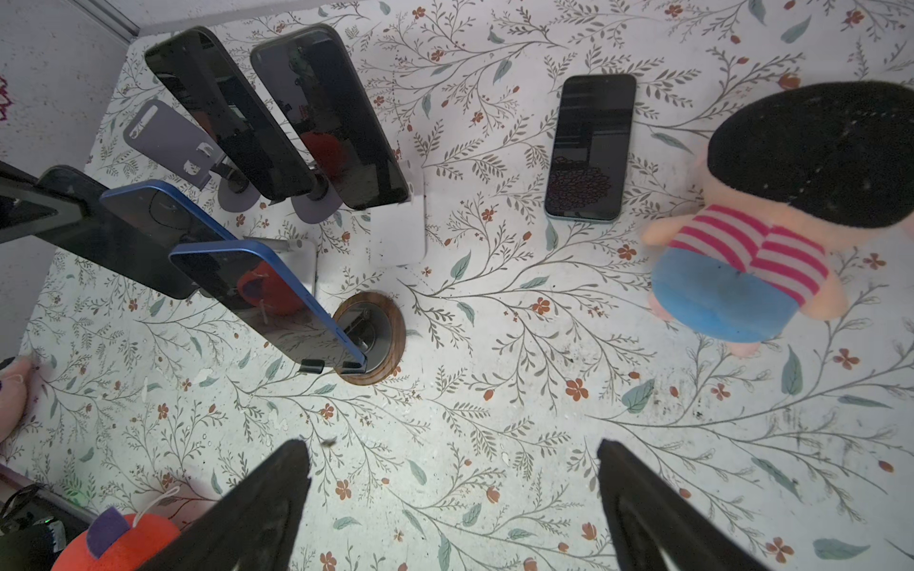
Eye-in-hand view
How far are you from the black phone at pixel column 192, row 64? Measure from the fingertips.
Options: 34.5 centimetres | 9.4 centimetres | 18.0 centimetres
34.5 centimetres
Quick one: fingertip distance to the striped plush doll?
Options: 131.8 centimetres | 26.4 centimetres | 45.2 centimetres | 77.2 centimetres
26.4 centimetres
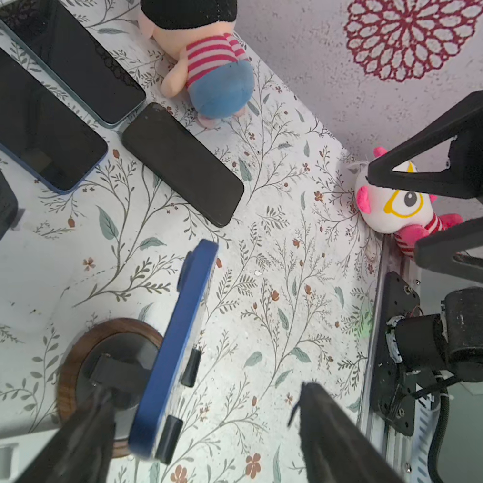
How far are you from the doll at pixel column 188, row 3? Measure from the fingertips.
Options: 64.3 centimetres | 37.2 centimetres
37.2 centimetres
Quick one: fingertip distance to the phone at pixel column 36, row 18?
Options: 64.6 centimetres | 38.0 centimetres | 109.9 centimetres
38.0 centimetres
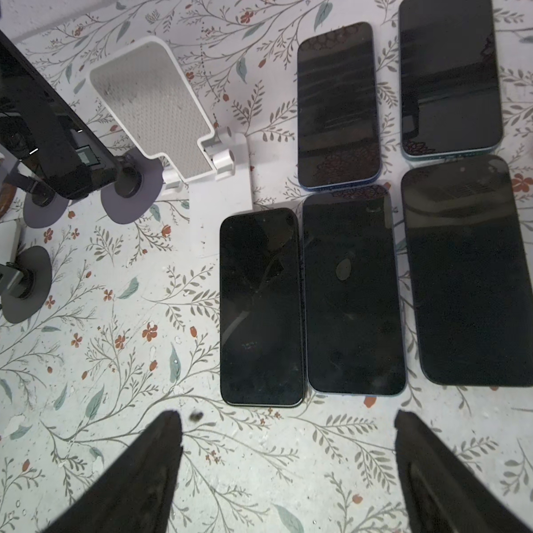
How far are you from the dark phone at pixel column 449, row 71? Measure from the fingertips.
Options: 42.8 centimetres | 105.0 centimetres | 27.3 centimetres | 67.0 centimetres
27.3 centimetres
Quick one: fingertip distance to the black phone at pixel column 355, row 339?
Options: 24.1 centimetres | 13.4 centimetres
13.4 centimetres
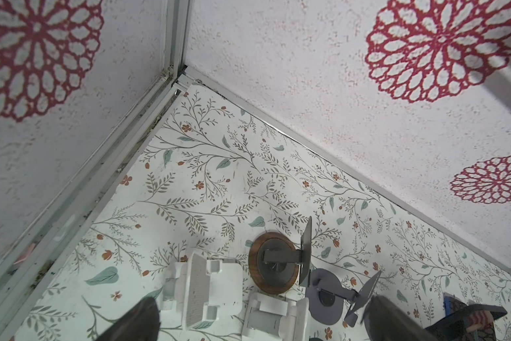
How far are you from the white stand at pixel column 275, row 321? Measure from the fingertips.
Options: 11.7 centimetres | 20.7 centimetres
20.7 centimetres
